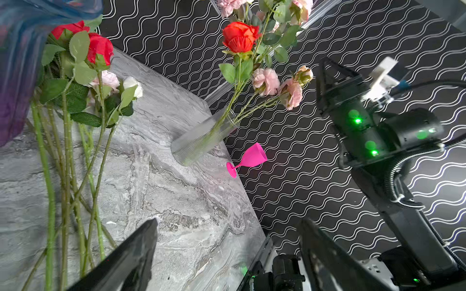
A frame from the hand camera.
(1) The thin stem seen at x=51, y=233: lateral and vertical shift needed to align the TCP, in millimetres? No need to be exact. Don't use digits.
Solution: two hundred six millimetres left; ninety-three millimetres down
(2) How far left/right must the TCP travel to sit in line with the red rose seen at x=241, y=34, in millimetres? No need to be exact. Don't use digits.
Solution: twenty-seven millimetres right
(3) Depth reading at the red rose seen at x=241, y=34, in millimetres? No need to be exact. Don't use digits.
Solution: two hundred ninety-six millimetres
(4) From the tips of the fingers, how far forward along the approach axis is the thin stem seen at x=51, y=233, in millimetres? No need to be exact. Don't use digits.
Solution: sixty-three millimetres
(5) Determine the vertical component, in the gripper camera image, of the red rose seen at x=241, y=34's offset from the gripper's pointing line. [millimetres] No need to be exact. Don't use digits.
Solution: one hundred nine millimetres up
